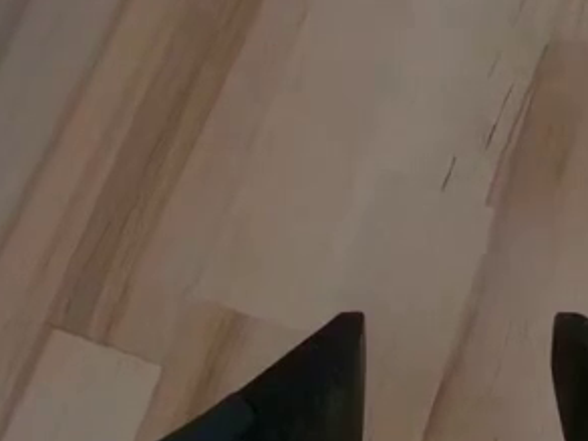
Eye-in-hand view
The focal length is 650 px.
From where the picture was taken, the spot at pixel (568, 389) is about 9 cm away.
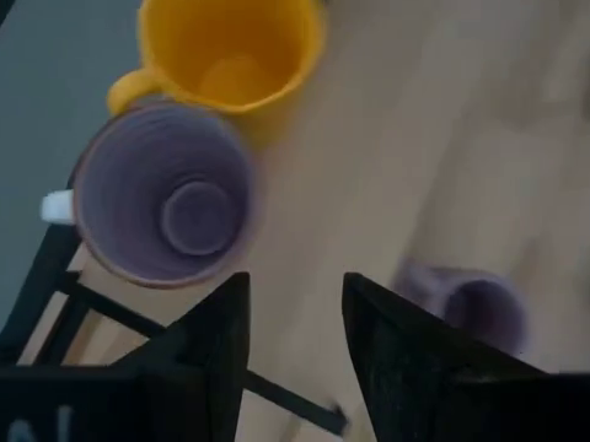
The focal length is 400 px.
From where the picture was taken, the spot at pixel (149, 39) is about 18 cm away.
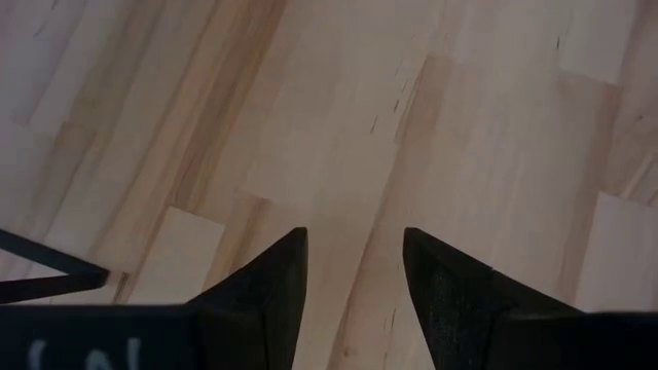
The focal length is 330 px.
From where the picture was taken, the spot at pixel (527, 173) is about 23 cm away.
